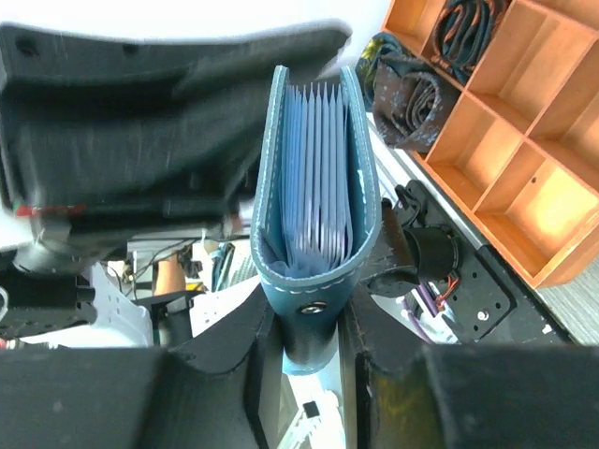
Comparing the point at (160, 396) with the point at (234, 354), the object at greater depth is the point at (234, 354).
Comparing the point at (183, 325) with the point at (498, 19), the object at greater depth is the point at (183, 325).
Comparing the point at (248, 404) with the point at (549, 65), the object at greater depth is the point at (549, 65).
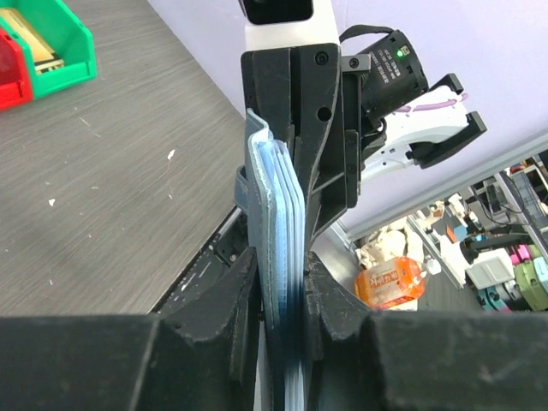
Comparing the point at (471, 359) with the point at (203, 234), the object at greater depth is the point at (203, 234).
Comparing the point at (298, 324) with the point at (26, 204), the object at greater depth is the point at (26, 204).
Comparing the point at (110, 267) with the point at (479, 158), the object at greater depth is the point at (479, 158).
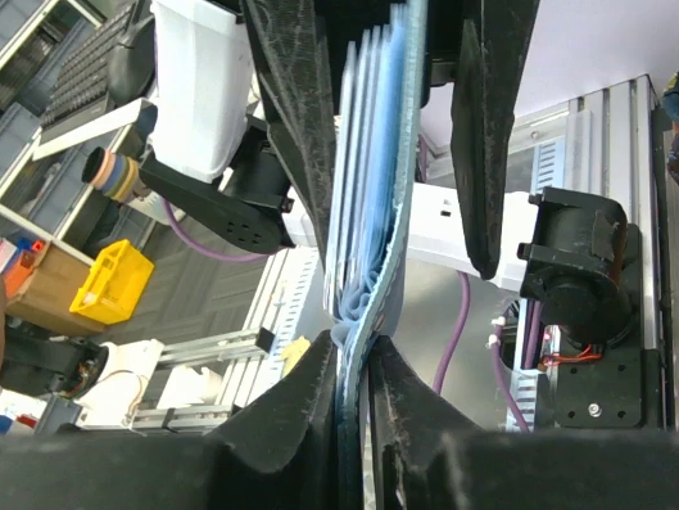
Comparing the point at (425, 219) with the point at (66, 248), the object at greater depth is the point at (66, 248).
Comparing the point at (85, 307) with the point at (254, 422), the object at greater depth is the point at (85, 307).
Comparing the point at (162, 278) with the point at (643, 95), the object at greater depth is the point at (162, 278).
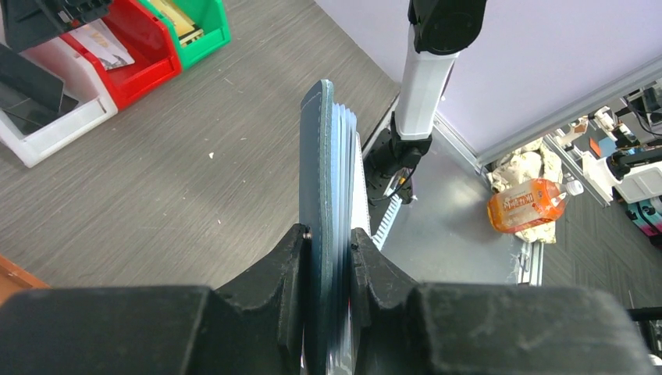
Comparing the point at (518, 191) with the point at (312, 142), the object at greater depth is the point at (518, 191).
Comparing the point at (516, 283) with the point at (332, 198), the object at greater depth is the point at (516, 283).
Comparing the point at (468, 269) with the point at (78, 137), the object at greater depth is the point at (468, 269).
